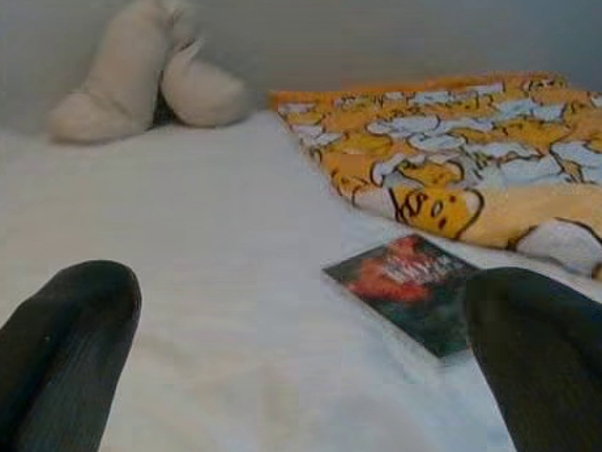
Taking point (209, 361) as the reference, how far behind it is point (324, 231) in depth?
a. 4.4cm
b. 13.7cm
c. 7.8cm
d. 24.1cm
d.
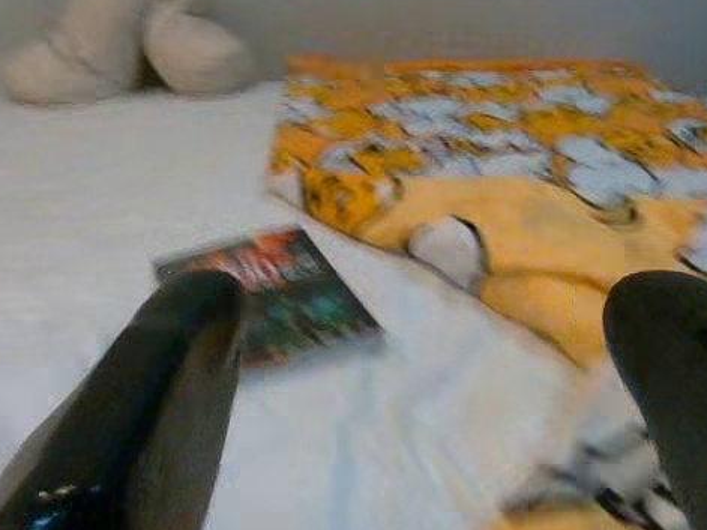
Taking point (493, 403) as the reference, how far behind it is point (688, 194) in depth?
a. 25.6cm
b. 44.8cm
a.
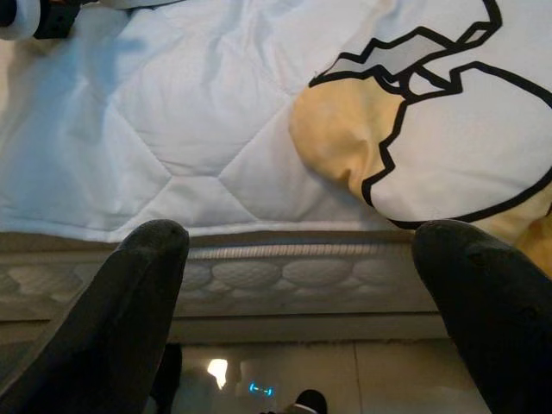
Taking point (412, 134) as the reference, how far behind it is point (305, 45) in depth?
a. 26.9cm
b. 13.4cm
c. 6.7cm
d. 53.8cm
c.
